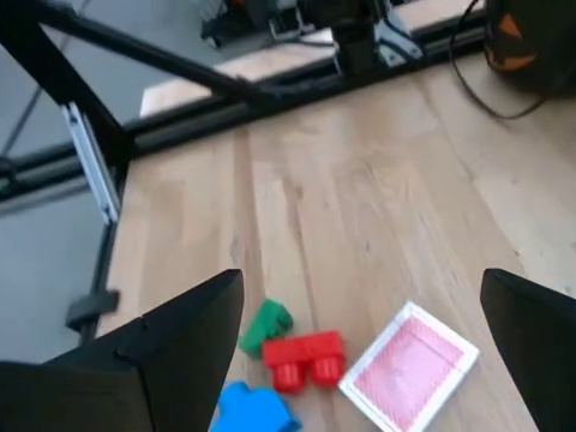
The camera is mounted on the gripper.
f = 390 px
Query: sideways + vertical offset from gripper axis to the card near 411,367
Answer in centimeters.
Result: 5.4 cm to the right, 15.2 cm down
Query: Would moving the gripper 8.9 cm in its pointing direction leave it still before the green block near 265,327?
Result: yes
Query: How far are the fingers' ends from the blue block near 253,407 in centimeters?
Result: 22.5 cm
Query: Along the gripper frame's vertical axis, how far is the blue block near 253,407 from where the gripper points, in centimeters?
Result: 17.7 cm down
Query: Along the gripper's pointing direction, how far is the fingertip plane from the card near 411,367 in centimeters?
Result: 13.8 cm
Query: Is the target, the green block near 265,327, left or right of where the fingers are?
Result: left
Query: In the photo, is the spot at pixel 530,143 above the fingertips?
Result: yes
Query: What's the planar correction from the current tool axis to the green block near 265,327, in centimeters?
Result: 6.0 cm to the left, 14.3 cm down
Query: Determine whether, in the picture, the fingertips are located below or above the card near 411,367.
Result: above
